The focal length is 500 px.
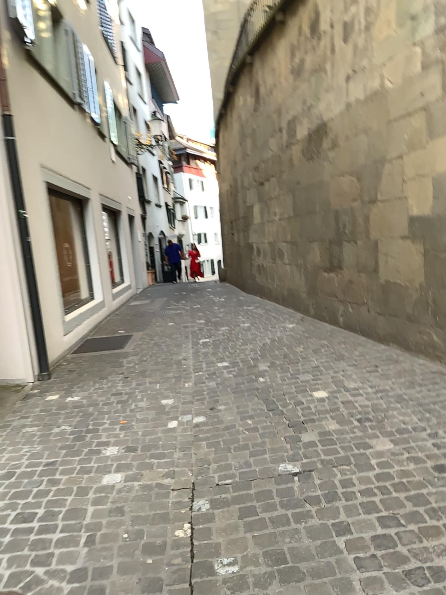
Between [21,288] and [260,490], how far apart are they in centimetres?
321

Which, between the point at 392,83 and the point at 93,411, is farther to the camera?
the point at 392,83

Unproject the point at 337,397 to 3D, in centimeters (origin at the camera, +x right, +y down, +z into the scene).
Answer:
(77, 72, 334)

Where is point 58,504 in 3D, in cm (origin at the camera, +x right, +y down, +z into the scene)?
(-80, 104, 241)

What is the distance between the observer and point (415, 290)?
404 centimetres

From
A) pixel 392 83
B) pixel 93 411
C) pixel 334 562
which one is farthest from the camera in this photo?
pixel 392 83

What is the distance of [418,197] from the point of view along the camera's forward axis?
3.91 meters

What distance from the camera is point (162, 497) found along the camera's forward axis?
2410 millimetres

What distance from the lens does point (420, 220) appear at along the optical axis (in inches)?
154

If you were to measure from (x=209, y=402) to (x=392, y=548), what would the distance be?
1.94 m

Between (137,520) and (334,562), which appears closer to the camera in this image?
(334,562)

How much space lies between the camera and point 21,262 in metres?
4.67

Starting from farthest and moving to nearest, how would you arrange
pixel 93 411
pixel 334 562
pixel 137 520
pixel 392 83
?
pixel 392 83
pixel 93 411
pixel 137 520
pixel 334 562

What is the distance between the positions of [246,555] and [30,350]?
3.33 metres

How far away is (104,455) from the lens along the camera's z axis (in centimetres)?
290

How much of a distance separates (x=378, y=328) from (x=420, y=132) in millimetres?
1750

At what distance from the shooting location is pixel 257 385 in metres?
3.82

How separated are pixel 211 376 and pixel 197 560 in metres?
2.32

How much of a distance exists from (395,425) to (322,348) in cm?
172

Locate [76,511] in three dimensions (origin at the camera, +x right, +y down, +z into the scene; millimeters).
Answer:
(-687, 1042, 2344)

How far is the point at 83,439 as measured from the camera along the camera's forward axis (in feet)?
10.3

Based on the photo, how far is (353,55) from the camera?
474 centimetres

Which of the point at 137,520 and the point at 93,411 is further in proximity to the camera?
the point at 93,411
